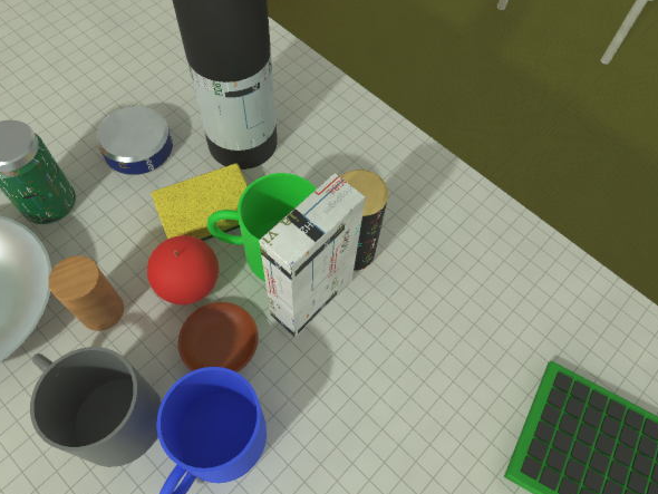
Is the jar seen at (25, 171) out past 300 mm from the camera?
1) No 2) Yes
2)
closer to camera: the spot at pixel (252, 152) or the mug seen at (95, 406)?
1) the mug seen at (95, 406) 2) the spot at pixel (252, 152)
1)
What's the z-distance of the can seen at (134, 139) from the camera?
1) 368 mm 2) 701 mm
2)
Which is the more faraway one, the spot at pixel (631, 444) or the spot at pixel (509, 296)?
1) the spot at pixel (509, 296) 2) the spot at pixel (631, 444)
1)
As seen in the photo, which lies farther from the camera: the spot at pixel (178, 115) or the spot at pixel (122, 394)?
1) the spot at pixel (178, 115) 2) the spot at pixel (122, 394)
1)
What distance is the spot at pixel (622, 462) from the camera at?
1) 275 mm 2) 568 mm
2)
